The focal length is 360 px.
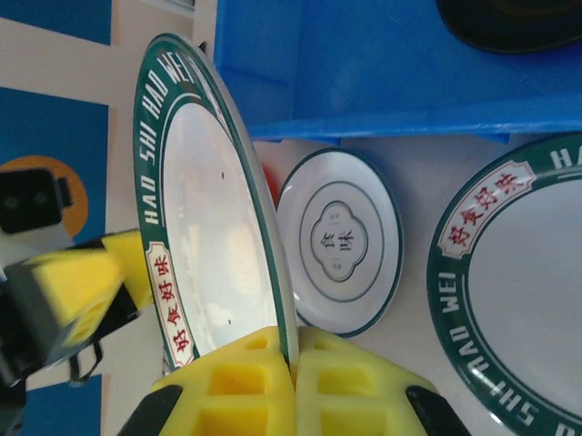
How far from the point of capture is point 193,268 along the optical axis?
0.191 meters

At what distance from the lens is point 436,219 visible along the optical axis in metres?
0.271

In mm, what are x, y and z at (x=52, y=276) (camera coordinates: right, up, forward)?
(-124, -31, 185)

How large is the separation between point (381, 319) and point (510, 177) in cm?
15.8

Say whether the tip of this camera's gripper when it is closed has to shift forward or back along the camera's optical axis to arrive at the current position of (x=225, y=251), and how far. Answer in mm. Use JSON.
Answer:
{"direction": "forward", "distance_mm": 65}

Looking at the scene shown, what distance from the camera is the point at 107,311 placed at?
0.238 m

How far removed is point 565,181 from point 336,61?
23.0 centimetres

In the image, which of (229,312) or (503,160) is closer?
(229,312)

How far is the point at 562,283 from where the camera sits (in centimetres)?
20.3

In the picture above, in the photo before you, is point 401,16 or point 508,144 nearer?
point 508,144

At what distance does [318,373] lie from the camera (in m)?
0.069

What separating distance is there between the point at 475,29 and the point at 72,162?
25.90 inches

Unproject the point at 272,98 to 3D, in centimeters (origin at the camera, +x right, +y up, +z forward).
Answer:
(-1.8, 13.0, 38.8)

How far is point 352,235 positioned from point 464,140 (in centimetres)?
12.6

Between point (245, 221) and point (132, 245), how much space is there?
13.1cm

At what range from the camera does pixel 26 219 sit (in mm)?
235

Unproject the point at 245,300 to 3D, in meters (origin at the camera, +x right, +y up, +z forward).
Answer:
(-0.018, -0.034, 0.149)

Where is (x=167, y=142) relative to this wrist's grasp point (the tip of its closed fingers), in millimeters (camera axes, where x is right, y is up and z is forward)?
(-59, 70, 77)

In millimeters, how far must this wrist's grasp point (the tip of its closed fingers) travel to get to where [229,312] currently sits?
77

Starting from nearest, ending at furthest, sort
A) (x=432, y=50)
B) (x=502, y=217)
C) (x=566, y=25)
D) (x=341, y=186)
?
1. (x=566, y=25)
2. (x=502, y=217)
3. (x=432, y=50)
4. (x=341, y=186)

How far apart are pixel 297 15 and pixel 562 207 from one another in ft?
1.052

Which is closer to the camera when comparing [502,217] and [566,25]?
[566,25]

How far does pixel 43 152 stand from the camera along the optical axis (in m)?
0.613

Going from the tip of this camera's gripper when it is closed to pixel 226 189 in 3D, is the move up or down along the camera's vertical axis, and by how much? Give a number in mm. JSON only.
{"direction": "up", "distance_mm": 45}

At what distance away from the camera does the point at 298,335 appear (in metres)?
0.081

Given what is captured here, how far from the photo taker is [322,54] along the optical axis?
36.5 centimetres

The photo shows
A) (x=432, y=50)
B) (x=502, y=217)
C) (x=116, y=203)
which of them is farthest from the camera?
(x=116, y=203)
